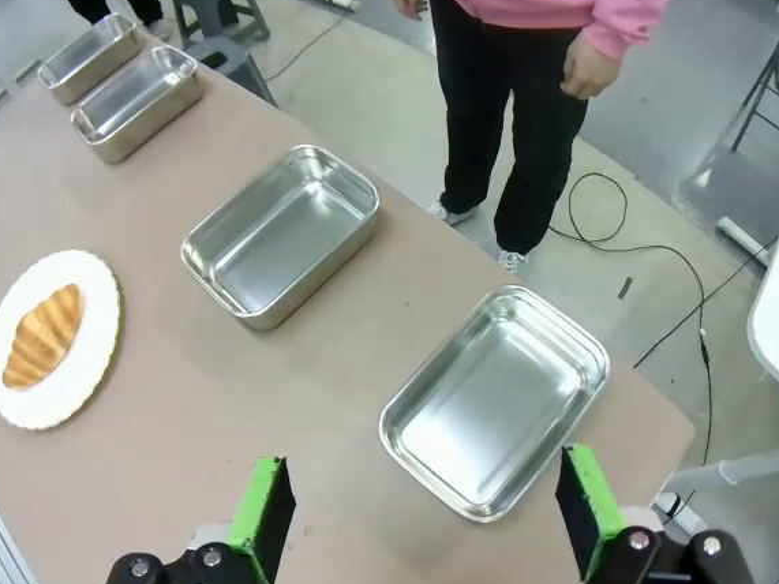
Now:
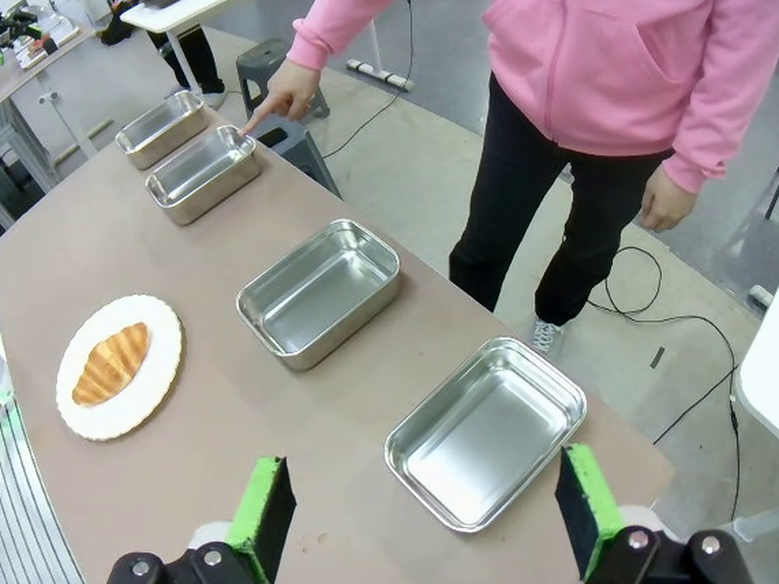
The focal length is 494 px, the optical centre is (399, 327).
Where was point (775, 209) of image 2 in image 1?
[742, 142]
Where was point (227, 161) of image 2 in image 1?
[163, 86]
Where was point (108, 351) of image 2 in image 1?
[37, 323]
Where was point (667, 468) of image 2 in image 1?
[688, 429]
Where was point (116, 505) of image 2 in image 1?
[66, 506]
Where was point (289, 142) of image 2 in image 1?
[230, 66]
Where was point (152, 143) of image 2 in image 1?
[78, 75]
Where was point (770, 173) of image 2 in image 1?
[736, 106]
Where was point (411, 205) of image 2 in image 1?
[360, 129]
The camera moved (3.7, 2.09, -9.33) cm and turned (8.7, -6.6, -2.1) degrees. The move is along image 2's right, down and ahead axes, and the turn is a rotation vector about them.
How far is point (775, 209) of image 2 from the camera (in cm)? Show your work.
Same point in image 1: (742, 142)
Lens distortion: too large to triangulate
Depth ~ 165.4 cm
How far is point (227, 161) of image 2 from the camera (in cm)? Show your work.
Same point in image 1: (163, 86)
Lens distortion: too large to triangulate
Depth ~ 81.0 cm
